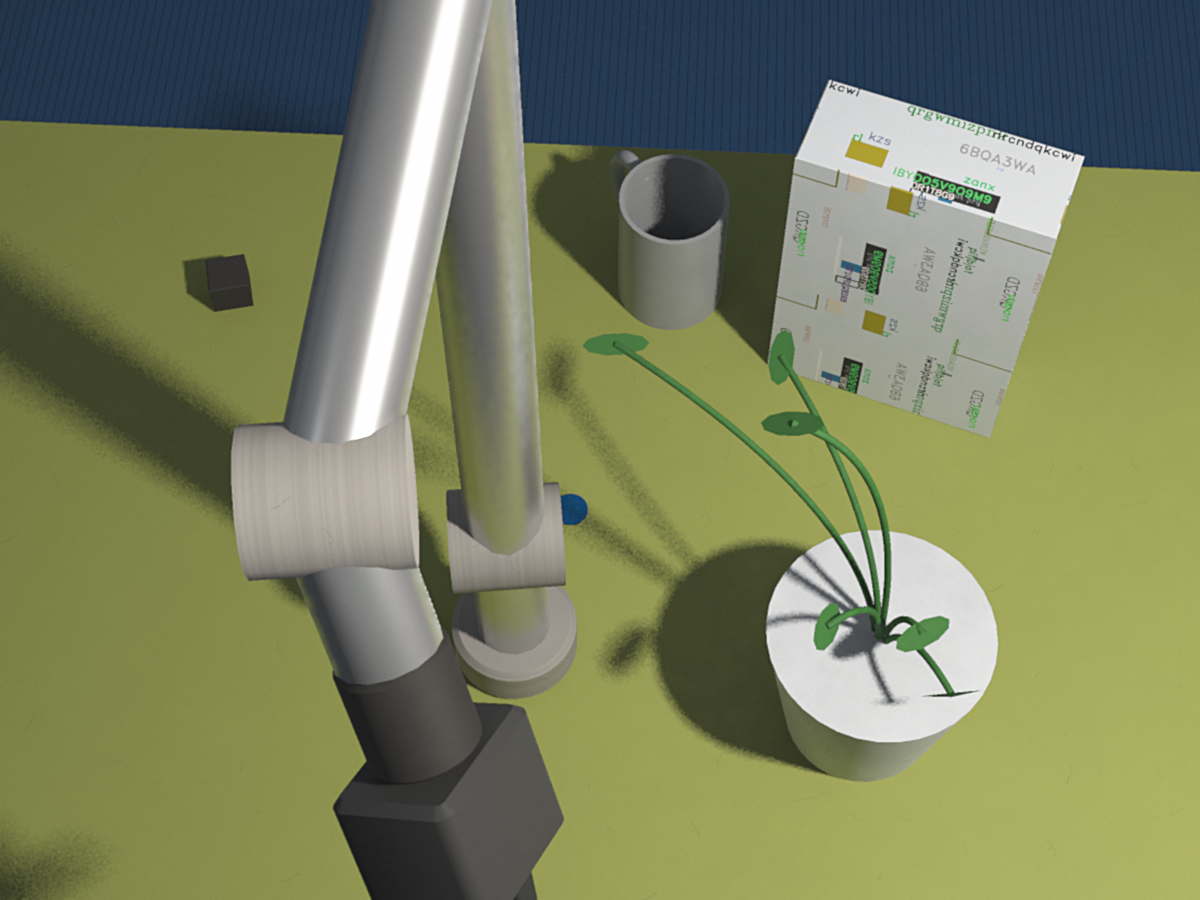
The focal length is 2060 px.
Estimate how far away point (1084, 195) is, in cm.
144.0
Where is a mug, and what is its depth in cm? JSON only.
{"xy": [676, 212], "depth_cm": 138.4}
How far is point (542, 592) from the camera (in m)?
1.18
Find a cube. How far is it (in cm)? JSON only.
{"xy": [229, 282], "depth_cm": 137.5}
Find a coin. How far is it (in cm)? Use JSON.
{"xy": [573, 509], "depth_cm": 131.9}
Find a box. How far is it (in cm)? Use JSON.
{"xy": [916, 254], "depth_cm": 120.8}
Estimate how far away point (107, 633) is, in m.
1.28
